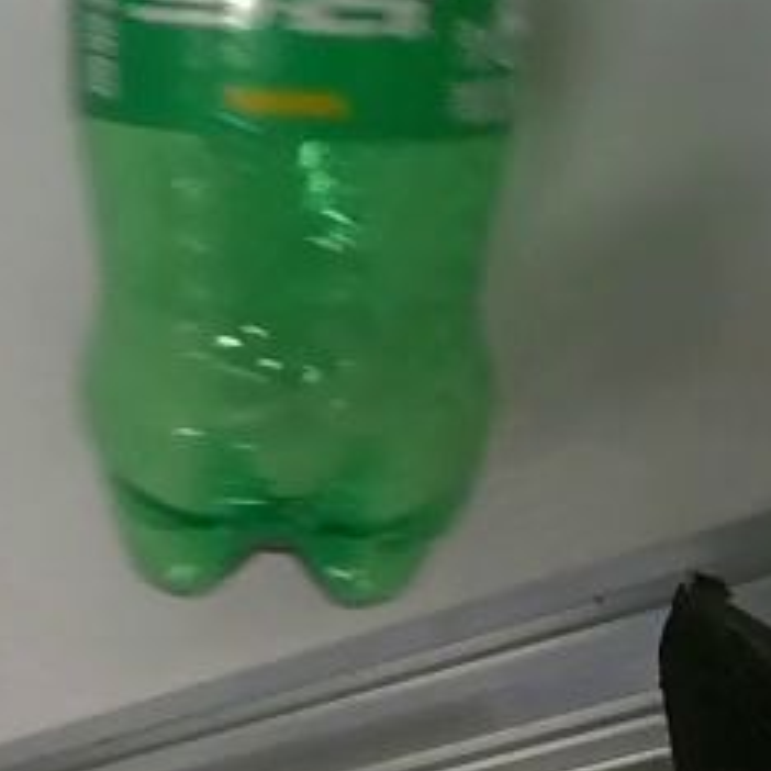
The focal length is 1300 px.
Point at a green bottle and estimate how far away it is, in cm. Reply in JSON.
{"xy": [298, 156], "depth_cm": 15.8}
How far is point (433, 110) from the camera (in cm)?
16.2
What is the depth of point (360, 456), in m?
0.174
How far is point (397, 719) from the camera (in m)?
0.305
